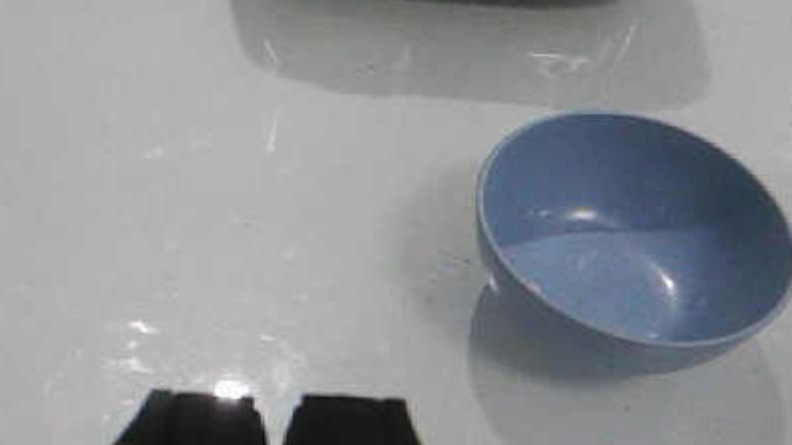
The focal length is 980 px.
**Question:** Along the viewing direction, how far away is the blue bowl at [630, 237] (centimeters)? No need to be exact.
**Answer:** 48

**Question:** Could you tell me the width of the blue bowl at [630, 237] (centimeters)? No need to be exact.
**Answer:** 13

